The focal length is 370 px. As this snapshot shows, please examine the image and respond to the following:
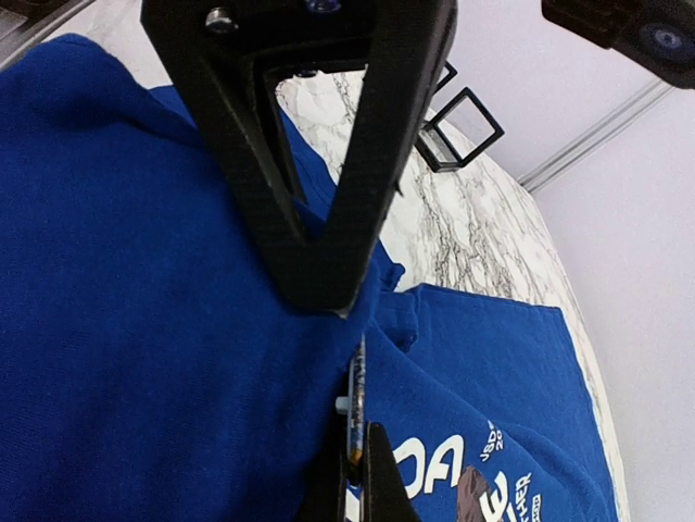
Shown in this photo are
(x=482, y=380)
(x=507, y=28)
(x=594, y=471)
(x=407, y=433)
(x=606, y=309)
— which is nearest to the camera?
(x=407, y=433)

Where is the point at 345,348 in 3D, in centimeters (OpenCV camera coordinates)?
(0.2, 2.3, 9.5)

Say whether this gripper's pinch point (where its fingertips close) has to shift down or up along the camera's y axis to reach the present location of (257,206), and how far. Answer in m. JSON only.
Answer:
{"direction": "up", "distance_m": 0.063}

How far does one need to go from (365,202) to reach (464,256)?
26.1 cm

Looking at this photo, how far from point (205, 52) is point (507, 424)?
10.23 inches

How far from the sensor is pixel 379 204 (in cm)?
7.3

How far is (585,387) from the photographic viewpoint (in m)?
0.367

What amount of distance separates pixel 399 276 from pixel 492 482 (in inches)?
5.24

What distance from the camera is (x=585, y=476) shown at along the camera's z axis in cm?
24.1

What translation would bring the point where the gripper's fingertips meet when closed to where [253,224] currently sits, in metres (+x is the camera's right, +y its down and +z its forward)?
(-0.020, -0.059, -0.013)

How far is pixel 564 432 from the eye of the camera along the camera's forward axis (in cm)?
27.6

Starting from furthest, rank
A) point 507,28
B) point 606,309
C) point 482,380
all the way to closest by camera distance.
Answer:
point 606,309, point 507,28, point 482,380

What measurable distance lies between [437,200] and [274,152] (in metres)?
0.261

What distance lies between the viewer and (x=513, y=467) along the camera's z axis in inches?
7.41

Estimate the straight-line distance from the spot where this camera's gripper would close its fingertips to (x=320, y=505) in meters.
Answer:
0.032

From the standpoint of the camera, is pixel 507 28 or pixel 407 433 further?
pixel 507 28

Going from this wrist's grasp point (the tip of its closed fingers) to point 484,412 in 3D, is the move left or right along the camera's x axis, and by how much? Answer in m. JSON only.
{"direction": "right", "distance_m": 0.093}

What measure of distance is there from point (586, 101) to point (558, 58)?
124 millimetres

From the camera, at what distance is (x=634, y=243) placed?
49.1cm

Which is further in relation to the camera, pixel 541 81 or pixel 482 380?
pixel 541 81

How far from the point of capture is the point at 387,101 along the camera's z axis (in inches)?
2.49

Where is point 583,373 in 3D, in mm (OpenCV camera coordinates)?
(317, 148, 397)

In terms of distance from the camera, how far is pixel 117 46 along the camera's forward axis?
0.175 meters

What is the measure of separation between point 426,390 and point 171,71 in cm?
15.5

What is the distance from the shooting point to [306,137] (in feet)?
0.817

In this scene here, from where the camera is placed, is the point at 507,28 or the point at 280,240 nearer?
the point at 280,240

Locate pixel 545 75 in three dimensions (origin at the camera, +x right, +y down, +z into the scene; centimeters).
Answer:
(34.9, -30.8, 51.2)
